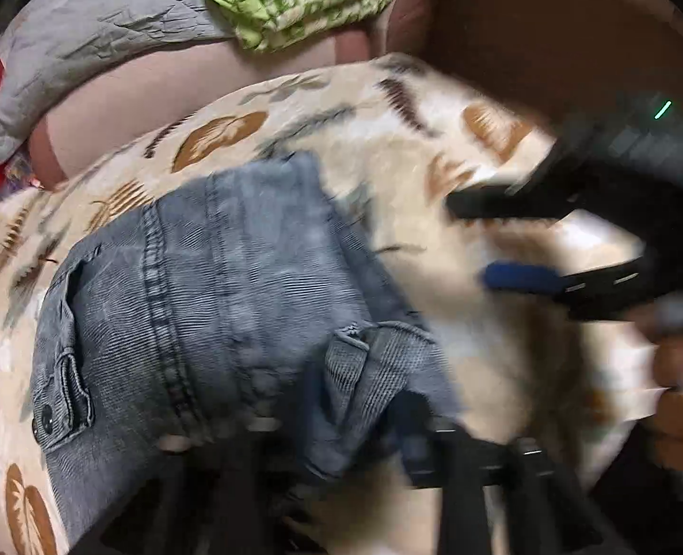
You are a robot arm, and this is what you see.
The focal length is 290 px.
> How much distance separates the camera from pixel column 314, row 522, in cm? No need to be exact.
11
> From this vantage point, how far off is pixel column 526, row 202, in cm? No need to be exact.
10
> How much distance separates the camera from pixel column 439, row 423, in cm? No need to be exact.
8
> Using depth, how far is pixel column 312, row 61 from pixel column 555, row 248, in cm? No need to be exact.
56
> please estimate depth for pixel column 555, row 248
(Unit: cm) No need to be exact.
20
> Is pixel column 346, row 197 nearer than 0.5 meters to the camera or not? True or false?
true
